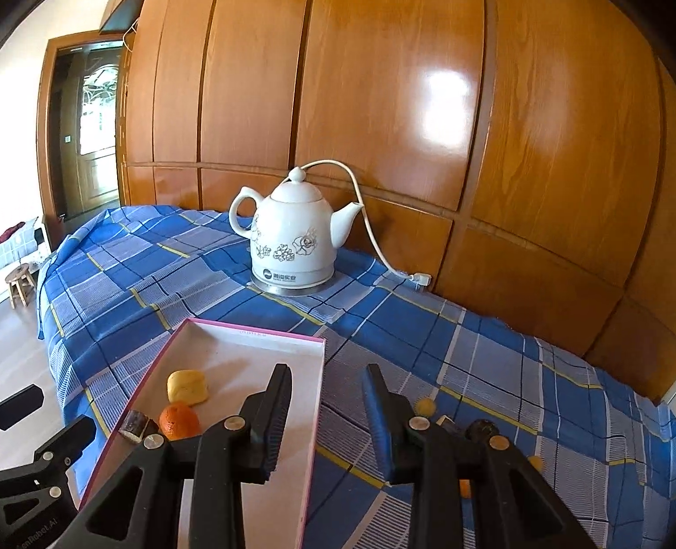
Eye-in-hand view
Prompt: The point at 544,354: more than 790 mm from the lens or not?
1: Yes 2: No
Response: 2

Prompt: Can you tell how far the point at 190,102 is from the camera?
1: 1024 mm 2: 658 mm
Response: 2

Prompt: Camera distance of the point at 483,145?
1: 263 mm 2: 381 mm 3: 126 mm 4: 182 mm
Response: 2

